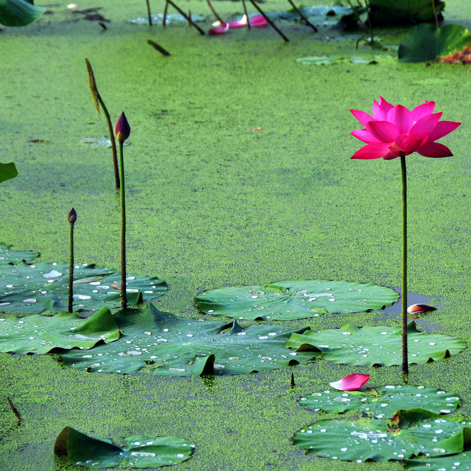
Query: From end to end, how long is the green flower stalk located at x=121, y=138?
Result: 41 centimetres
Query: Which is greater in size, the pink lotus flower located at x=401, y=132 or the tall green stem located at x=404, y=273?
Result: the tall green stem
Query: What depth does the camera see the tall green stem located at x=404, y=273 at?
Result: 203 centimetres
